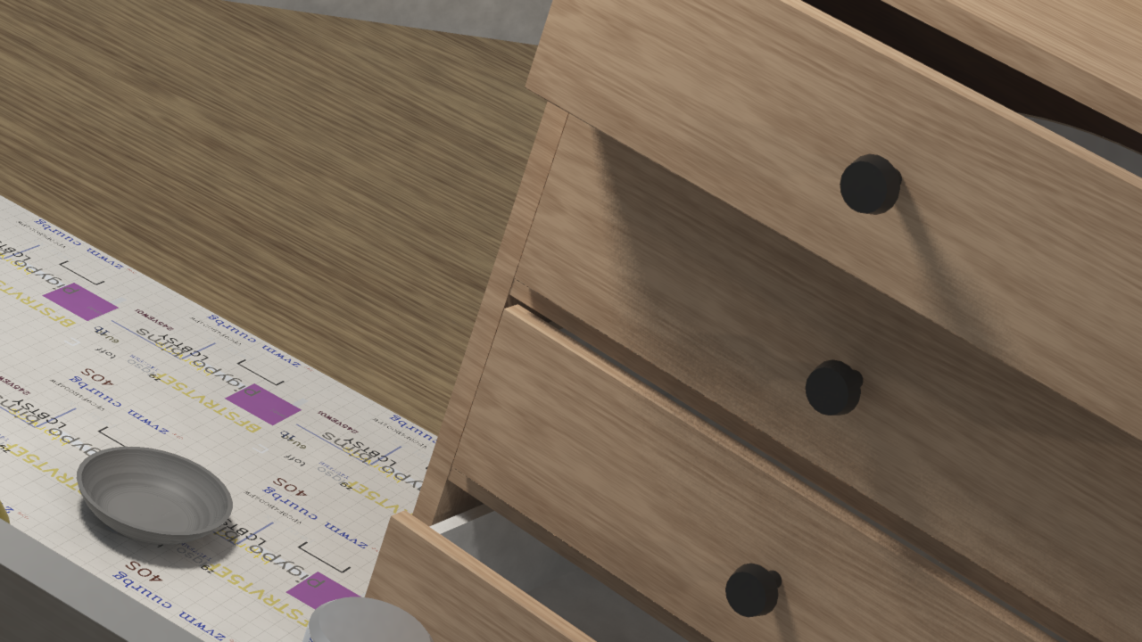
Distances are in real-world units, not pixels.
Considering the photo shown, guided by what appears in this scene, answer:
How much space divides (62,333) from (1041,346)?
0.786 meters

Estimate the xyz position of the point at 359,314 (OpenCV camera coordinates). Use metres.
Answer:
(-0.279, -0.009, 3.352)

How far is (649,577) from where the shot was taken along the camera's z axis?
1.354m

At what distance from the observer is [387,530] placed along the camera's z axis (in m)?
1.393

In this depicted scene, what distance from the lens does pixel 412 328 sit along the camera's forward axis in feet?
11.033

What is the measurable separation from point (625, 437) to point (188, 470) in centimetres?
34.2

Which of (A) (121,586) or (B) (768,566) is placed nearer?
(B) (768,566)

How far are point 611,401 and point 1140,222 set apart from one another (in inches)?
13.49

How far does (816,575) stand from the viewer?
1.294 meters

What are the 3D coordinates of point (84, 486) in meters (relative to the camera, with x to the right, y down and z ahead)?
(-0.289, 0.098, 1.512)

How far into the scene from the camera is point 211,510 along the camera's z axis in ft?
5.058

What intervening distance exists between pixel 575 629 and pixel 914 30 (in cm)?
37.9

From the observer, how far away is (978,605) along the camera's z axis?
1.243 metres

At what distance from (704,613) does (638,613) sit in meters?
0.241

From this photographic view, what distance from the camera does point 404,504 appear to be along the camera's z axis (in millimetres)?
1642

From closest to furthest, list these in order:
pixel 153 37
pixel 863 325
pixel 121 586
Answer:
1. pixel 863 325
2. pixel 121 586
3. pixel 153 37

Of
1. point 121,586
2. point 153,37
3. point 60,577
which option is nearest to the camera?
point 60,577

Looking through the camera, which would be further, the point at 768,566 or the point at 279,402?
the point at 279,402

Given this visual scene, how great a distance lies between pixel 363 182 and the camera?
12.250 ft

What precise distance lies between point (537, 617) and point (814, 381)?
0.701 feet

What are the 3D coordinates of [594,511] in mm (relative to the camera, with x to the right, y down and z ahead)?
(13, 102, 1367)

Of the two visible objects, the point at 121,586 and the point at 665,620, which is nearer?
the point at 665,620

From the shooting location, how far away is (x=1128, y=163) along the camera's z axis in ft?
4.281
